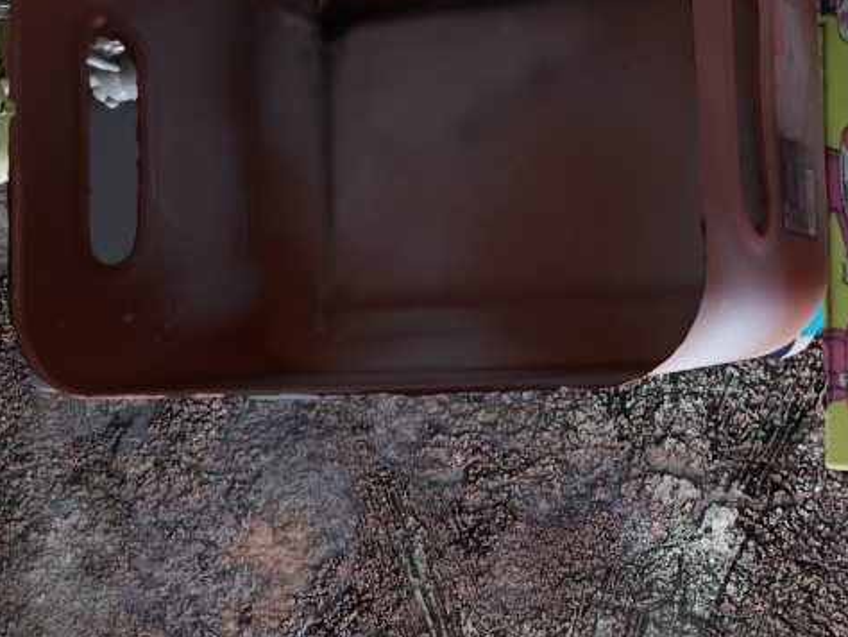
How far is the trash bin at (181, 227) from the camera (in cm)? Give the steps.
Edge pixels: (8, 227), (337, 227)
Real span: about 21.6 cm
Span in the image = 337 - 8 = 329 px
Focal length: about 1640 px
Depth = focal length * real span / span in the image = 1640 * 21.6 / 329 = 107.7 cm
